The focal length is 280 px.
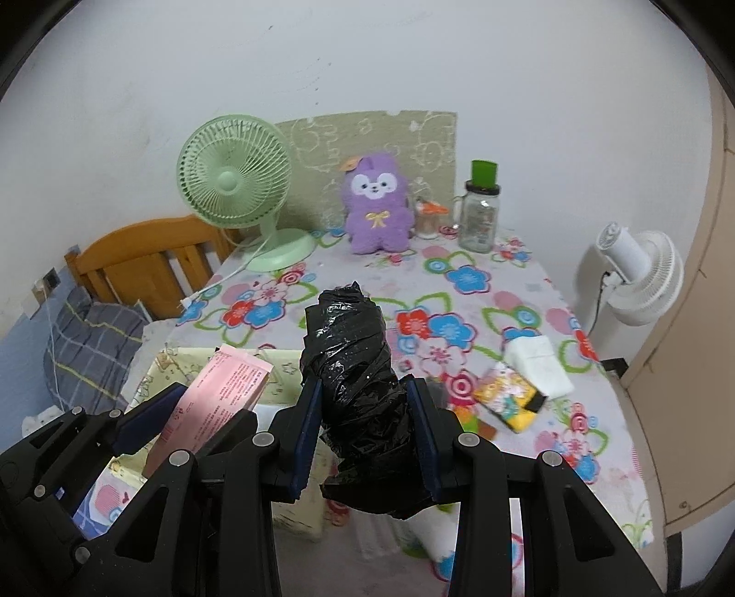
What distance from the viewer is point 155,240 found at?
2.173 ft

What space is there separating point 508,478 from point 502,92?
69.7 centimetres

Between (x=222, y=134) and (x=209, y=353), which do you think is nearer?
(x=209, y=353)

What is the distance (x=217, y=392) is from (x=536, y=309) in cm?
45.4

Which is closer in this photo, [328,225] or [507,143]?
[507,143]

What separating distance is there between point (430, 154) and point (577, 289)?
64.6 centimetres

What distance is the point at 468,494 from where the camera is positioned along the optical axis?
58 mm

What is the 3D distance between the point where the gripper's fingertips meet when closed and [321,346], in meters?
0.031

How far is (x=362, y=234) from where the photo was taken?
54.3cm

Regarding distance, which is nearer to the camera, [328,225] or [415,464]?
[415,464]

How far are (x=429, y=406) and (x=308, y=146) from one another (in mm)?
634

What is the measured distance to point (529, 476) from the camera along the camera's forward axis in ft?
0.206

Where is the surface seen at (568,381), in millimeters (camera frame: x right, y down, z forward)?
(250, 82, 276)

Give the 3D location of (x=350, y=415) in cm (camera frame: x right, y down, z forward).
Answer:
(-0.6, 4.1, 11.0)

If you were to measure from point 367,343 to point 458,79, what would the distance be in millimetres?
626

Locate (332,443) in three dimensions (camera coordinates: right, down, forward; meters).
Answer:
(-0.014, 0.055, 0.111)

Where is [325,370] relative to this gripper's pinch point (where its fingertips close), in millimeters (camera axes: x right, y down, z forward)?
(-18, -13, -12)

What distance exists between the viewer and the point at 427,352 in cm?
36.1

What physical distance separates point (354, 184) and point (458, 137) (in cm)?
26.3

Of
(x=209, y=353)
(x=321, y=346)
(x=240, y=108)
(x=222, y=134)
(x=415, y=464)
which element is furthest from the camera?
(x=240, y=108)

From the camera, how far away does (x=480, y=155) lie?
0.536 m

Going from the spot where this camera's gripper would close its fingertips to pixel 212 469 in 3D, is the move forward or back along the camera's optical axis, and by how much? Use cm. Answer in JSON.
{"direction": "back", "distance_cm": 6.2}

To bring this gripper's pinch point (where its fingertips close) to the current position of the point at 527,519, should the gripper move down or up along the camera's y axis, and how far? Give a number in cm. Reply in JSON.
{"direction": "down", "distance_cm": 2.3}

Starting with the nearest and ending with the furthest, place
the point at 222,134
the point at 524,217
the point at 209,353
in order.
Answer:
the point at 209,353, the point at 222,134, the point at 524,217

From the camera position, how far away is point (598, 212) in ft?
1.846

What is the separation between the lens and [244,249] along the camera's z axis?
0.640 meters

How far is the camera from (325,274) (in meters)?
0.522
